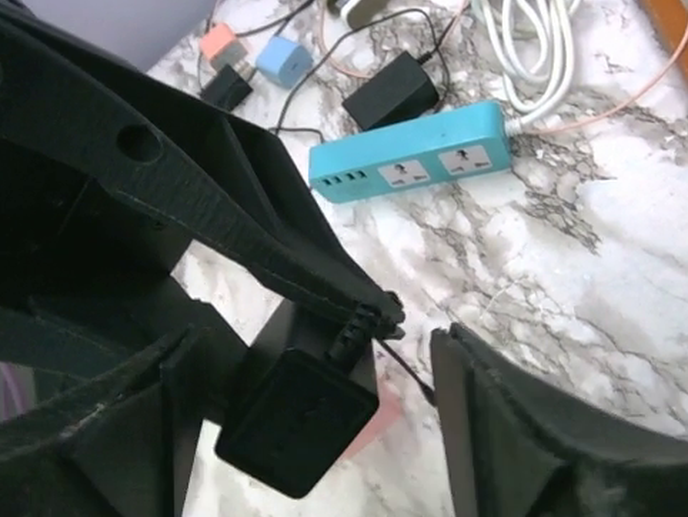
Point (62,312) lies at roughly 0.144 metres from the camera.
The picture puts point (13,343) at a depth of 0.139 metres.
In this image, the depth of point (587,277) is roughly 0.374 metres.
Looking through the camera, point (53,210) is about 0.153 metres away.
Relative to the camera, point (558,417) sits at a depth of 0.082 metres.
